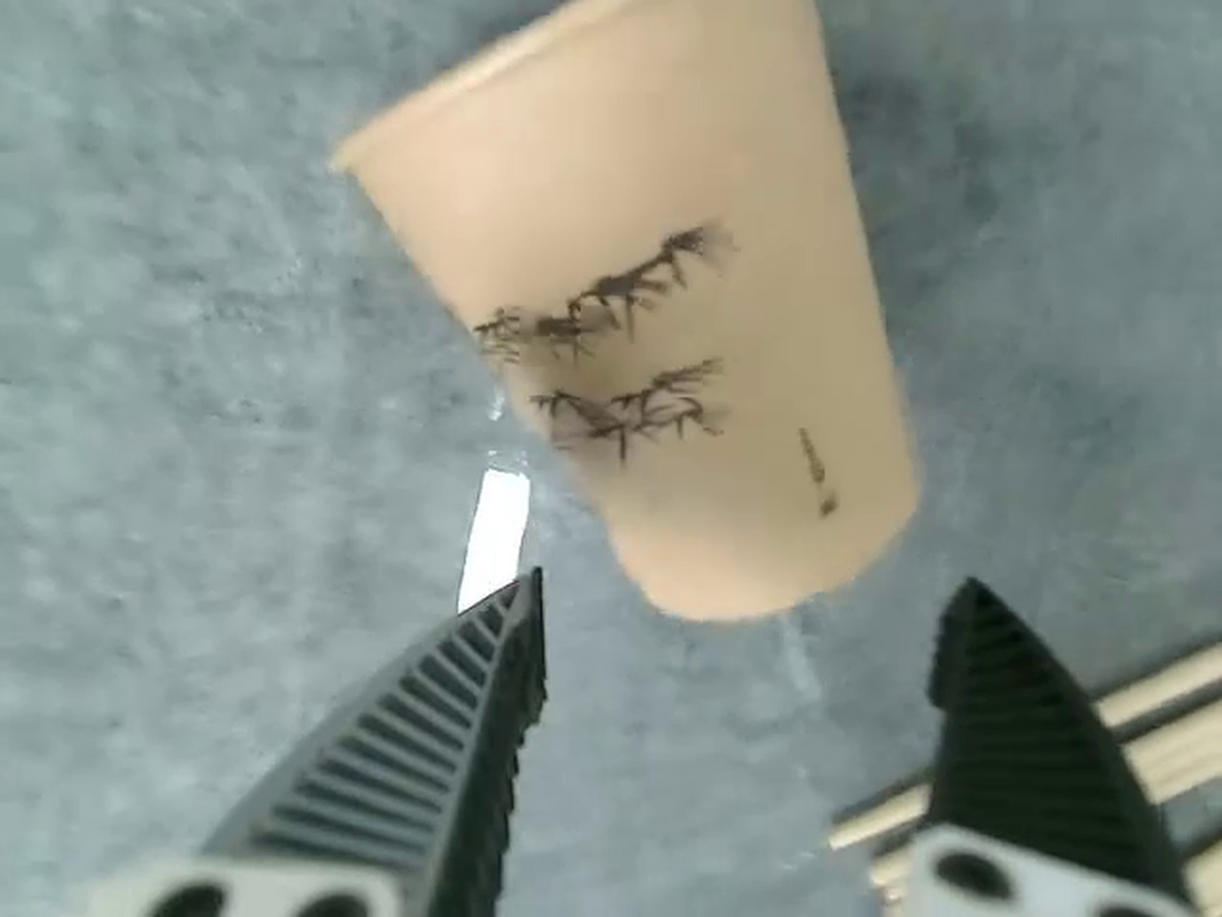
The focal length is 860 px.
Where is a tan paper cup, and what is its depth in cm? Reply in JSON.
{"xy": [617, 191], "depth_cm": 10.3}
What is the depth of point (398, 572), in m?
0.190
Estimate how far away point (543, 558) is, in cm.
18.9
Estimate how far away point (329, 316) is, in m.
0.174
